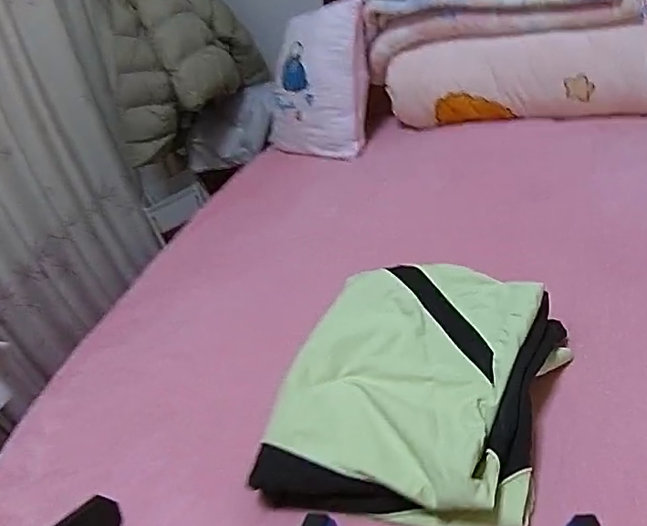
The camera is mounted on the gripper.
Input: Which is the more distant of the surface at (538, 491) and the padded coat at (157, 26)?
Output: the padded coat at (157, 26)
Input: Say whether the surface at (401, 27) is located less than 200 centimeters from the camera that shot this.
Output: yes
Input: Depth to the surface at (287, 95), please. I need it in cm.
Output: about 135.7 centimeters
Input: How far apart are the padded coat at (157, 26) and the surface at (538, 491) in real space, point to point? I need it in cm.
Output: about 166.5 centimeters
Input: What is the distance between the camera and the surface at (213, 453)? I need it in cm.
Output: about 60.7 centimeters
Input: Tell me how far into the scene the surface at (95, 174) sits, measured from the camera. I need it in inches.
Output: about 74.4 inches
